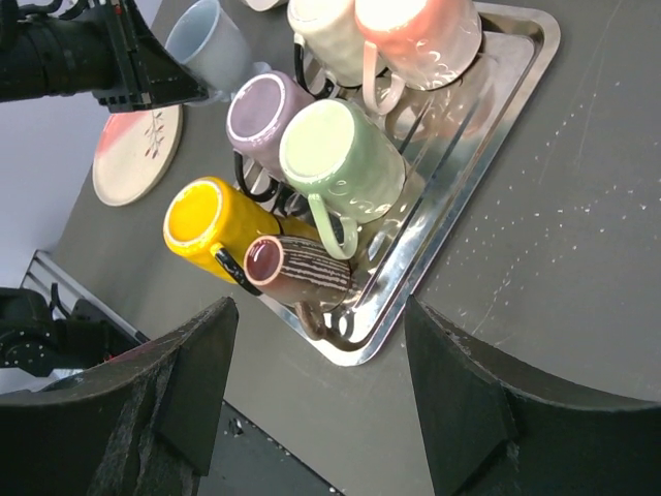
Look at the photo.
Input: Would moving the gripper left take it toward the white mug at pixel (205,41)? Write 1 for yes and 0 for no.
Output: 1
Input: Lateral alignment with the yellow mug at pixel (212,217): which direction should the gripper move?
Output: Left.
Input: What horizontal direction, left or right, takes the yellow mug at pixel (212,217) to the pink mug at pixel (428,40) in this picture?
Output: Right.
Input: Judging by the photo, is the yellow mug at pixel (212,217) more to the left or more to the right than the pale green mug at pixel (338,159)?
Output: Left.
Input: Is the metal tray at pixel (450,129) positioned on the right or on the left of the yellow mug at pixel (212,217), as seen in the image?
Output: Right.
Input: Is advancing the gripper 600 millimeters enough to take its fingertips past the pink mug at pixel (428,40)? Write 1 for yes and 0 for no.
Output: 1
